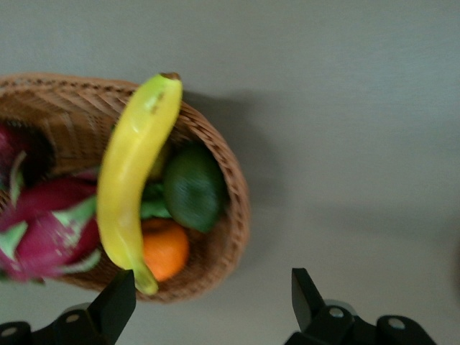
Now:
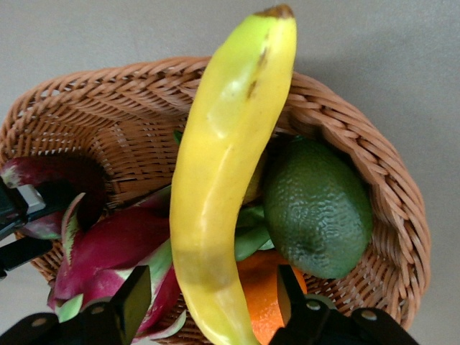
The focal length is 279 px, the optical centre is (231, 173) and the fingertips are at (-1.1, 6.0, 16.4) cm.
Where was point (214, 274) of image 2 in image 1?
[123, 216]
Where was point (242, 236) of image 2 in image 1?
[147, 202]
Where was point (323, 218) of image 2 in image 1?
[193, 189]
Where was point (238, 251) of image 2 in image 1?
[143, 210]
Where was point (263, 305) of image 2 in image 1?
[156, 247]
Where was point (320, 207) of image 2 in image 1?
[192, 183]
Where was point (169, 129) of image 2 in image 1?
[108, 124]
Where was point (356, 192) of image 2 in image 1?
[215, 177]
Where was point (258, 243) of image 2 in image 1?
[157, 207]
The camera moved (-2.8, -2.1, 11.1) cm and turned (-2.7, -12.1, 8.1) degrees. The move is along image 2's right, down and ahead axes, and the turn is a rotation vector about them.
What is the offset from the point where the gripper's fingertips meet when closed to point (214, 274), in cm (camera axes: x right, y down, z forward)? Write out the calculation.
Same point in image 1: (123, 216)
Lens distortion: small
Without the rotation = (123, 216) rotated by (2.7, 12.1, -8.1) degrees = (192, 211)
Shift in y = 211 - 274 = -63 px
Pixels from centre = 211 - 173 = 38 px
Depth = (focal length × move down - pixels from centre × move ahead) / shift = (279 × (-2.1) - 38 × 11.1) / (-63) = (-585.9 - 421.8) / (-63) = -1007.7 / (-63) = 16.0 cm
Right of the camera = (x - centre x) × depth / focal length = (214 - 231) × 16.0 / 279 = -1.0 cm
Down from the camera = (y - centre y) × depth / focal length = (274 - 173) × 16.0 / 279 = 5.8 cm
From the fingertips = (right, down, depth) - fingertips = (-1.0, 5.8, 16.0) - (-1.1, 6.0, 16.4) = (0.1, -0.2, -0.4) cm
Between the fingers? yes
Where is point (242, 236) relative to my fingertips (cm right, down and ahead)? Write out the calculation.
Same point in image 1: (147, 202)
Lens distortion: small
Without the rotation = (147, 202) rotated by (2.7, 12.1, -8.1) degrees = (212, 195)
Shift in y = 195 - 236 = -41 px
Pixels from centre = 195 - 173 = 22 px
Depth = (focal length × move down - pixels from centre × move ahead) / shift = (279 × (-2.1) - 22 × 11.1) / (-41) = (-585.9 - 244.2) / (-41) = -830.1 / (-41) = 20.2 cm
Right of the camera = (x - centre x) × depth / focal length = (242 - 231) × 20.2 / 279 = 0.8 cm
Down from the camera = (y - centre y) × depth / focal length = (236 - 173) × 20.2 / 279 = 4.6 cm
From the fingertips = (right, down, depth) - fingertips = (0.8, 4.6, 20.2) - (-1.1, 6.0, 16.4) = (1.9, -1.4, 3.8) cm
Between the fingers? no
